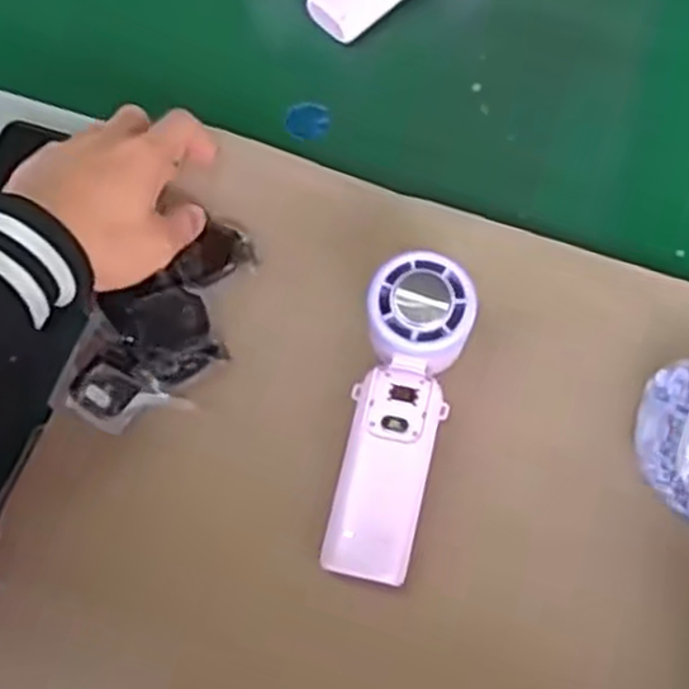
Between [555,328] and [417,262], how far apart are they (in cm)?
11.9

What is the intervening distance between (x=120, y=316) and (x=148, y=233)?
0.05 meters

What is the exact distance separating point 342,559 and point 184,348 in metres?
0.14

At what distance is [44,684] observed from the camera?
1.556ft

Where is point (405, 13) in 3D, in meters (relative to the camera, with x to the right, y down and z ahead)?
(0.043, -0.230, 0.625)

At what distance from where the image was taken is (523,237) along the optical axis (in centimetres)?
54.4

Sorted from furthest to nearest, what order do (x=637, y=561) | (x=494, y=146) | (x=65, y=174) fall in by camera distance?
(x=494, y=146) > (x=637, y=561) > (x=65, y=174)

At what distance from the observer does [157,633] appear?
1.649ft

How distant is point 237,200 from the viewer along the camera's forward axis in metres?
0.54

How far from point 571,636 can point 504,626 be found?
3.8cm

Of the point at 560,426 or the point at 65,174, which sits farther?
the point at 560,426

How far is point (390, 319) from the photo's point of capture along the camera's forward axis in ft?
1.53

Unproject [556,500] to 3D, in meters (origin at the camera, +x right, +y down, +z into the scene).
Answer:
(0.125, 0.092, 0.537)

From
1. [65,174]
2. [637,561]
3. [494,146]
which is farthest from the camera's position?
[494,146]

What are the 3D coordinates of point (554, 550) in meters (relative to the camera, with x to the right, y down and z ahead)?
(0.122, 0.119, 0.531)

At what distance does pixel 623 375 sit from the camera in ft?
1.75

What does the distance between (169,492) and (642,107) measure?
393mm

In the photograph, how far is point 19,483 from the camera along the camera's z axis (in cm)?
47.8

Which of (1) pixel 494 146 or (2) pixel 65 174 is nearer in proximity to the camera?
(2) pixel 65 174

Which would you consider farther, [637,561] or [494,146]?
[494,146]

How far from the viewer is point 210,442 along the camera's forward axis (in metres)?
0.52

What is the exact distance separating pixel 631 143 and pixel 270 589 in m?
0.36

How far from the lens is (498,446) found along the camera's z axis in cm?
55.0
